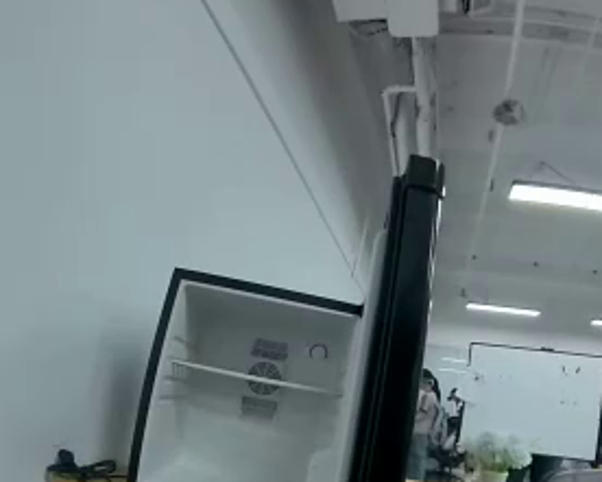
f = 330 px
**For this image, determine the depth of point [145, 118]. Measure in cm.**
88 cm.

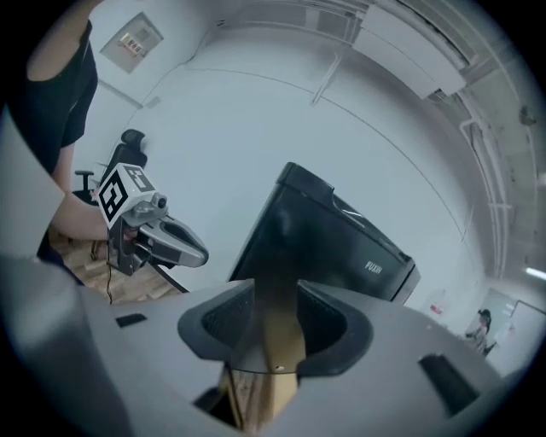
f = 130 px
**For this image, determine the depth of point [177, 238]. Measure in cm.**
16 cm.

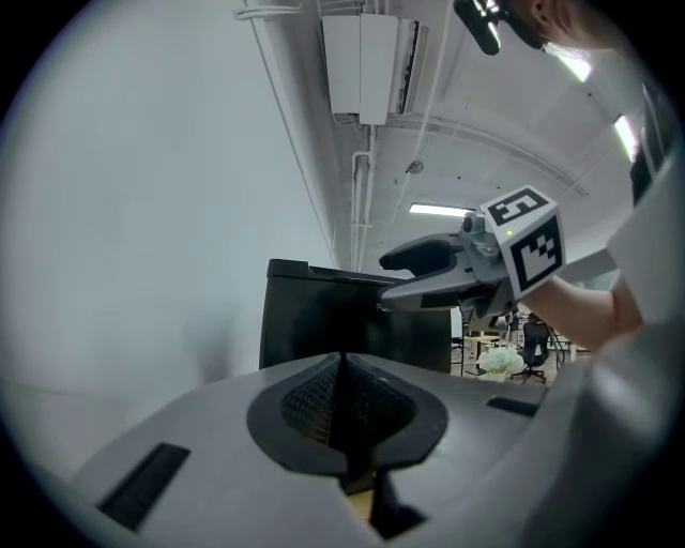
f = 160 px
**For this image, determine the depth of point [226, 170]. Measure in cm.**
39 cm.

